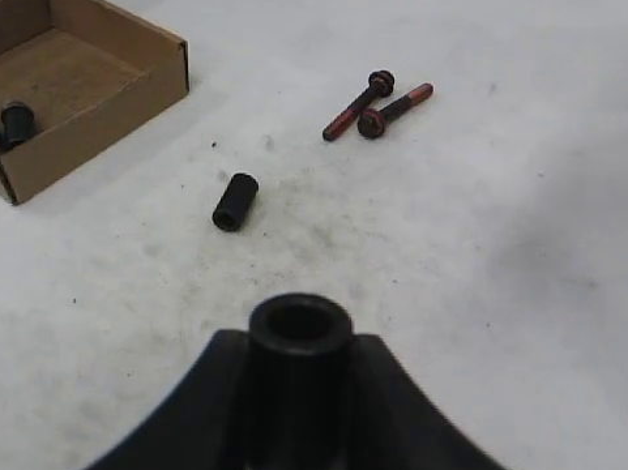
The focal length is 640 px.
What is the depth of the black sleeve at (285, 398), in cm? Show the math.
Real span ≈ 1.6 cm
Edges: (248, 398), (344, 400)
Apparent span = sqrt((344 - 248)^2 + (400 - 398)^2) = 96 px
Depth = focal length * real span / apparent span = 640 * 1.6 / 96 = 10.7 cm
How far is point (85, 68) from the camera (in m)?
0.488
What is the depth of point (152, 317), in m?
0.327
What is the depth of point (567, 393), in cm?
29.6
